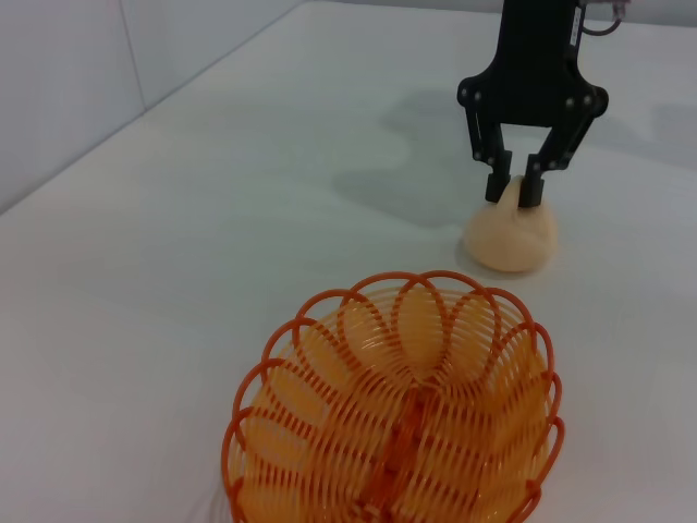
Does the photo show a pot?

No.

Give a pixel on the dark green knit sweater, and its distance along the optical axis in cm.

Not found.

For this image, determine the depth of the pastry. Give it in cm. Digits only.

41.5

